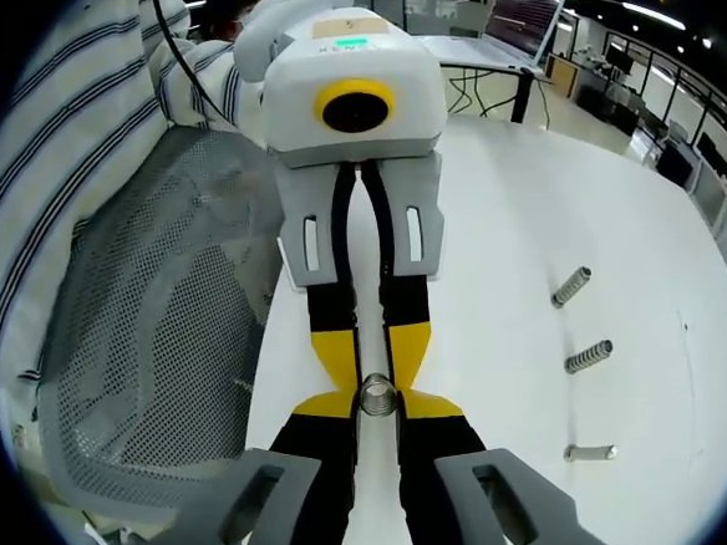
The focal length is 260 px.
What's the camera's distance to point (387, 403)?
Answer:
0.115 m
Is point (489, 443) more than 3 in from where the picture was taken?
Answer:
yes
